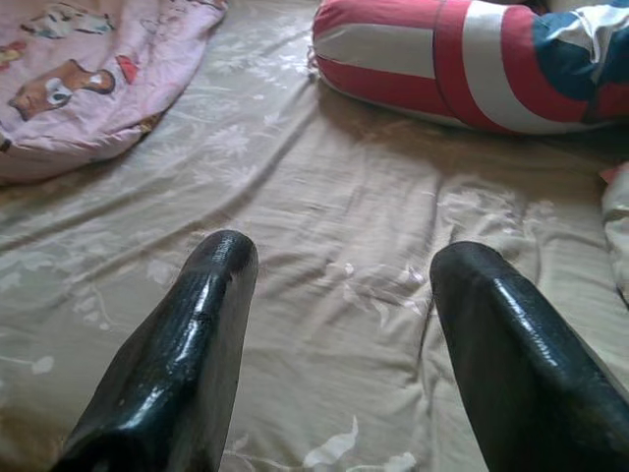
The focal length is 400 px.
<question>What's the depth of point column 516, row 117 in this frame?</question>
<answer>65.3 cm.</answer>
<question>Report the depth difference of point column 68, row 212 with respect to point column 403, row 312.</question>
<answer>8.2 cm.</answer>
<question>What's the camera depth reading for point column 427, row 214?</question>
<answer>58.0 cm.</answer>
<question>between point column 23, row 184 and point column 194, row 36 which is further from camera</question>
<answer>Point column 194, row 36.</answer>
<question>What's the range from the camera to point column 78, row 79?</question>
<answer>74.0 cm.</answer>
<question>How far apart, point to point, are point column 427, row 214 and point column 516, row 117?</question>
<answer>25.0 cm.</answer>
